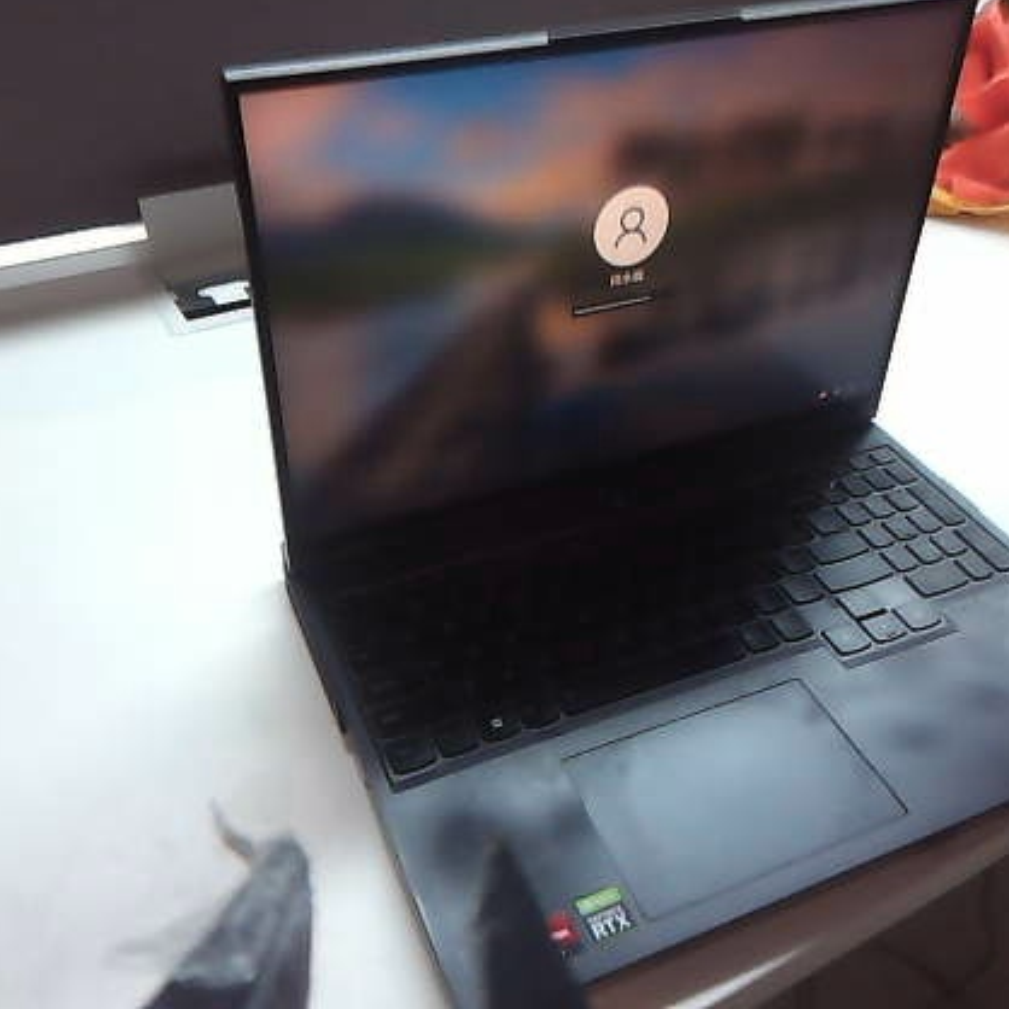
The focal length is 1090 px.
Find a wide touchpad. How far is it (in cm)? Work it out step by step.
Position in the image: (715, 797)
Edge pixels: (704, 710), (767, 872)
Size in pixels = sqrt((767 - 704)^2 + (872 - 710)^2) = 174 px
Physical size: about 7.4 cm
Distance from the camera = focal length * physical size / size in pixels = 1090 * 7.4 / 174 = 46.4 cm
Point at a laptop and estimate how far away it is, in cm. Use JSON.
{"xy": [657, 628], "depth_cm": 52.0}
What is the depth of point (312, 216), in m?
0.44
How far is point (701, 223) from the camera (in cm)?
52.6
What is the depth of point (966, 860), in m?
0.45
